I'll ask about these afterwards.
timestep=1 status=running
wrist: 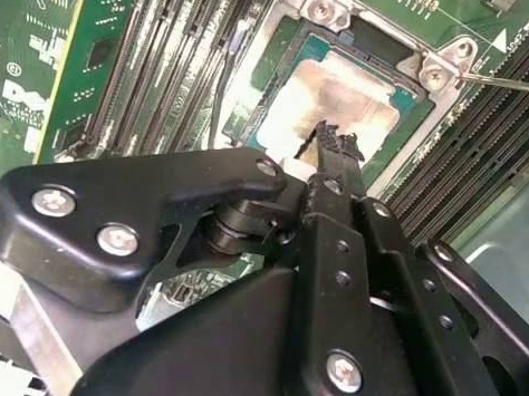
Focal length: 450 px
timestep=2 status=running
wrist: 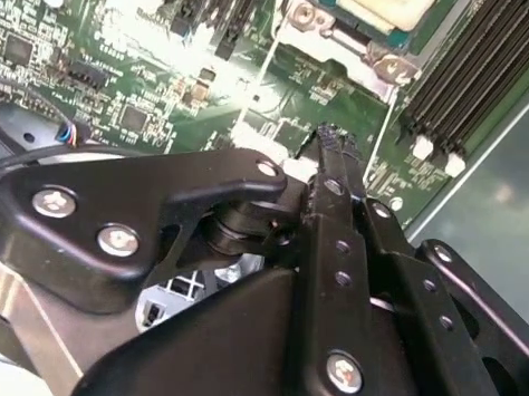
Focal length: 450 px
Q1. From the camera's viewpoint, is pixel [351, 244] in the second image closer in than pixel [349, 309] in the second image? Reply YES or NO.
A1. NO.

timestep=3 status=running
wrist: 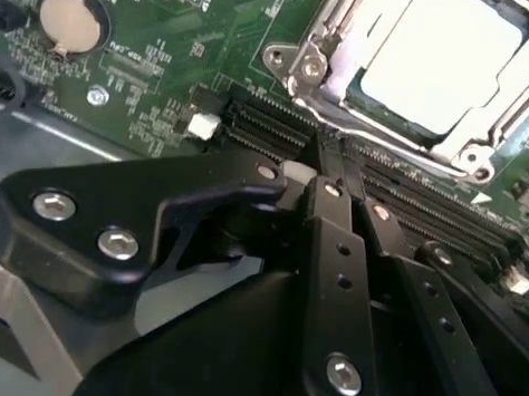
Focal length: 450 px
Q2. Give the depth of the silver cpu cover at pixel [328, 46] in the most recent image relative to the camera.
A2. 14.6 cm.

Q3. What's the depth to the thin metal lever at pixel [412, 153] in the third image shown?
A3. 16.7 cm.

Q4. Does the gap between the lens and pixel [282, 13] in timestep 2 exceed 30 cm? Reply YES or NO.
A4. NO.

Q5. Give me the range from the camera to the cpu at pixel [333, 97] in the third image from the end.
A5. 15.6 cm.

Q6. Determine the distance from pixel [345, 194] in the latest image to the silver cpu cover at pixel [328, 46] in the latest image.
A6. 5.6 cm.

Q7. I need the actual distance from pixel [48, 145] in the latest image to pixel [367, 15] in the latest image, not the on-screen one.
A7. 12.3 cm.

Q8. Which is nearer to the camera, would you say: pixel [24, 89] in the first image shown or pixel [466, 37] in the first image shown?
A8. Pixel [466, 37] in the first image shown.

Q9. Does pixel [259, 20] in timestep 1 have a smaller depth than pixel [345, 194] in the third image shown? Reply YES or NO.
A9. NO.

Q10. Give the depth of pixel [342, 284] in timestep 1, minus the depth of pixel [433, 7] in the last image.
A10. -5.2 cm.

